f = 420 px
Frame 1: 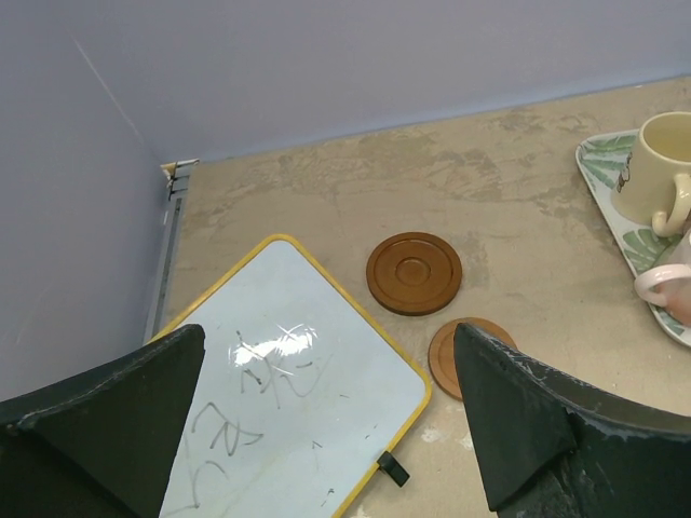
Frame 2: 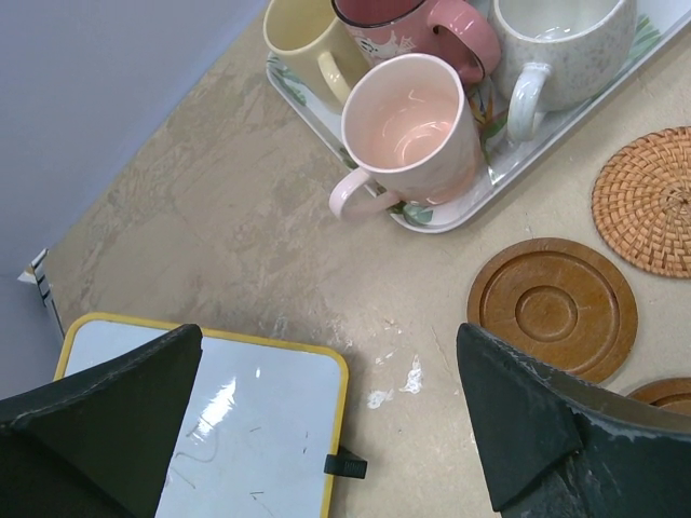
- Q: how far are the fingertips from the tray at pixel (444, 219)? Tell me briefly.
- Distance from the claw tips to the tray at pixel (444, 219) is estimated at 0.227 m.
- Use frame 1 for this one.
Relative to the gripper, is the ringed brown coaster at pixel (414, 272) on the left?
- No
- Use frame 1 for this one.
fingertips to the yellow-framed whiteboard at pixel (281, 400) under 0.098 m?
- No
